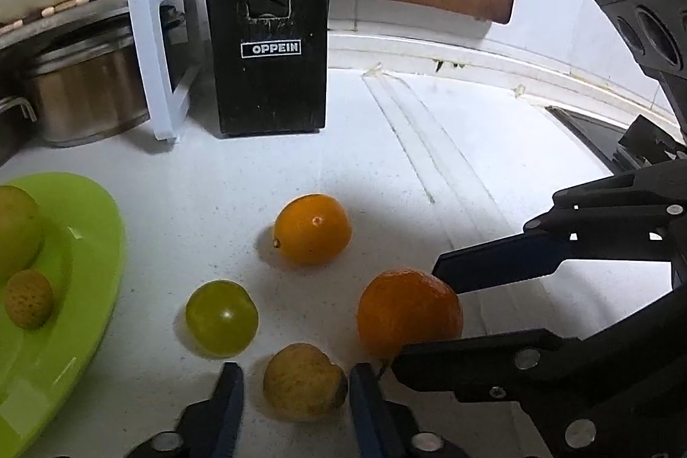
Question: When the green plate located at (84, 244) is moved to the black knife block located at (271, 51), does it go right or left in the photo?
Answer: Right

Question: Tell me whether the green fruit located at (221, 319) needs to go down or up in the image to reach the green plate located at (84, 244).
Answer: Up

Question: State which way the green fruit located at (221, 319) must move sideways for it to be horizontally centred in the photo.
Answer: Right

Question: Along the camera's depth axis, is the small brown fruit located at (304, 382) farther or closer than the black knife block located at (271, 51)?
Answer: Closer

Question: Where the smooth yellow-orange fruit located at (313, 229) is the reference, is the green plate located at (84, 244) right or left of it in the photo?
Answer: Left

